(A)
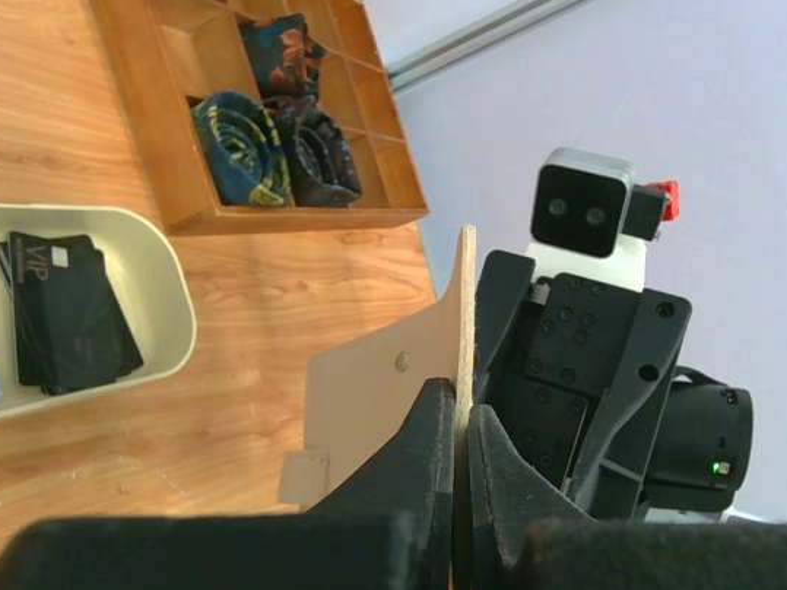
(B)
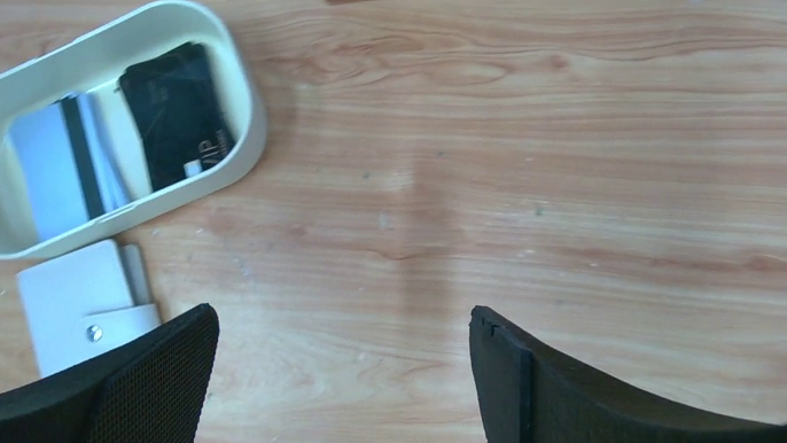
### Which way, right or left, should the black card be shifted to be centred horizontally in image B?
Right

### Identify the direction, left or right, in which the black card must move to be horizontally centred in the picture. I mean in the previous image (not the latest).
Right

